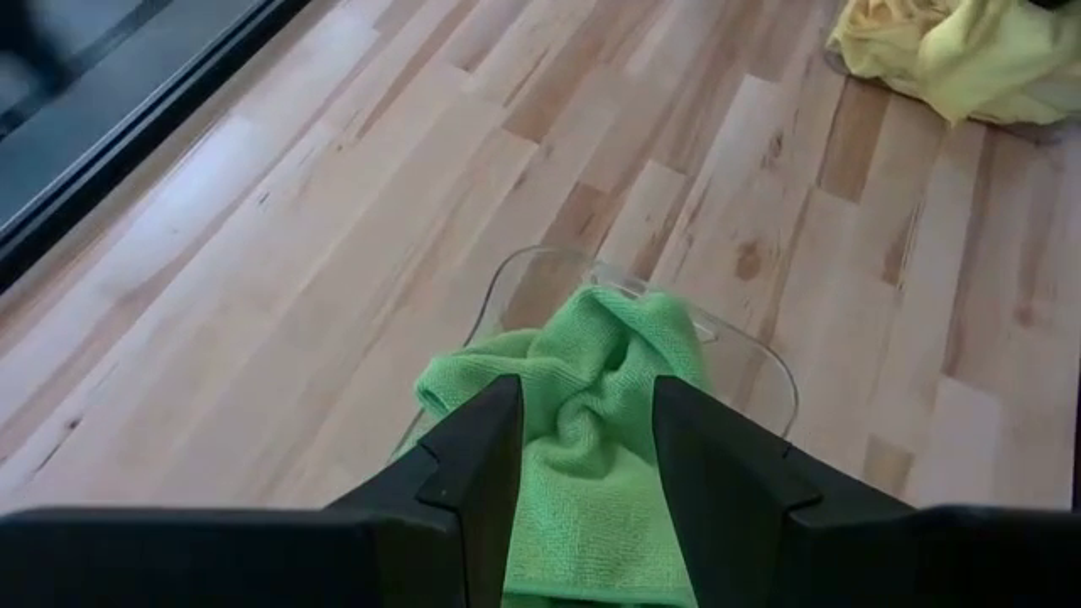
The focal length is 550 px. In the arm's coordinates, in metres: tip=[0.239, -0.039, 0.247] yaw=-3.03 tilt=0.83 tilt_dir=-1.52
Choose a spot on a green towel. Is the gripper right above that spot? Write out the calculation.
Green towel: at (595, 549)
Where the gripper would land: (548, 508)
Gap right in the picture ≈ 0.019 m
Gap up in the picture ≈ -0.017 m
Picture right, in the arm's axes = (cos(yaw), sin(yaw)) = (cos(-3.03), sin(-3.03)) = (-0.994, -0.111)
Picture up, in the arm's axes = (-sin(yaw), cos(yaw)) = (0.111, -0.994)
Move = gap right × picture right + gap up × picture up = 0.019 × (-0.994, -0.111) + (-0.017) × (0.111, -0.994) = (-0.021, 0.015) m
Target = tip + move = (0.239, -0.039) + (-0.021, 0.015) = (0.218, -0.024) m
Distance to move = √((-0.021)² + 0.015²) = 0.026 m
Lined up (within 0.02 m)? 0.026 ≥ 0.02, so no
